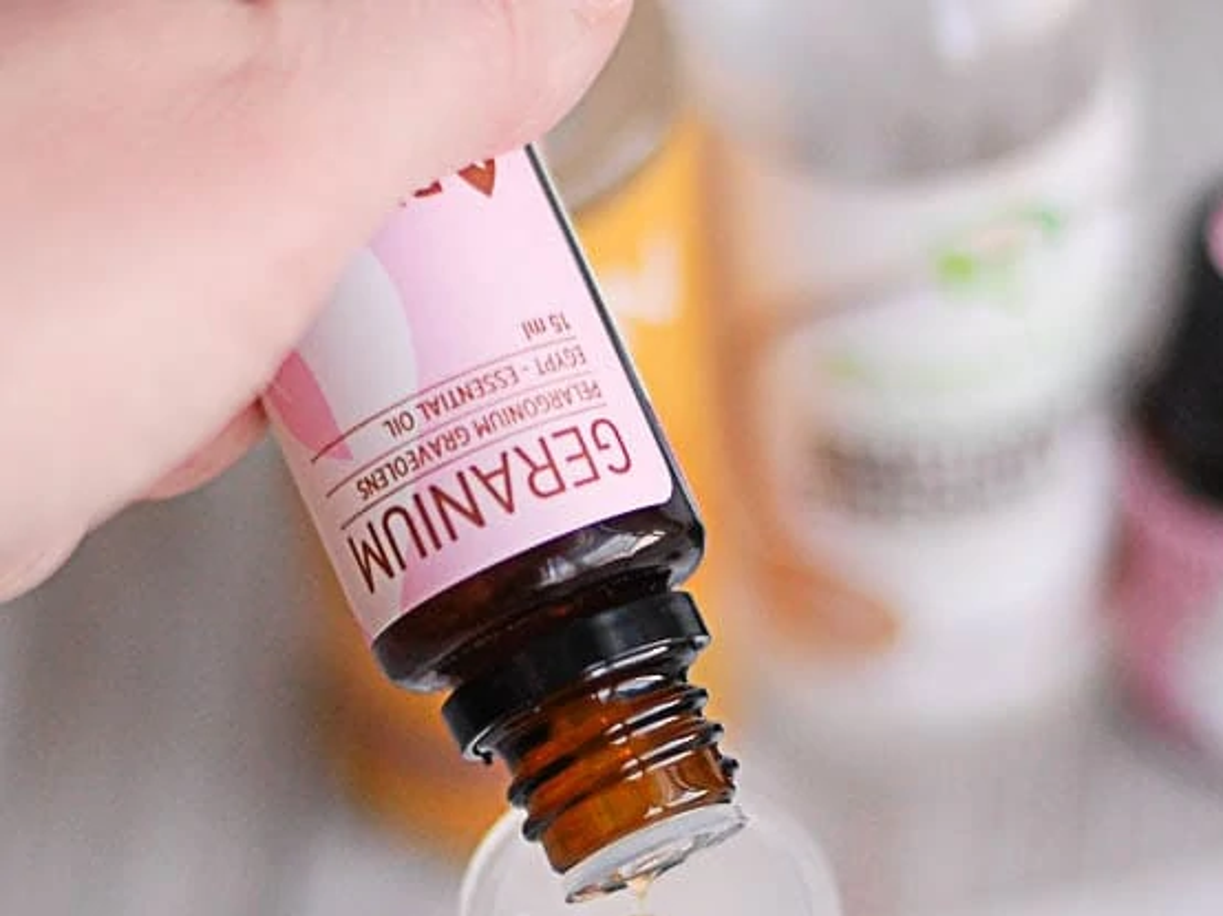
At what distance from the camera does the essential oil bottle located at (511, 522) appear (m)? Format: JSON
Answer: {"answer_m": 0.32}
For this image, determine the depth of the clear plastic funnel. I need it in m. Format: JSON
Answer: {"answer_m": 0.36}
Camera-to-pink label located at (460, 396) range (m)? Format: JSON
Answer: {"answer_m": 0.33}
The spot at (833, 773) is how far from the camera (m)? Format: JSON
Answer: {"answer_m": 0.46}
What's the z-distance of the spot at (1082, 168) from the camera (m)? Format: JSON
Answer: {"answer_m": 0.42}
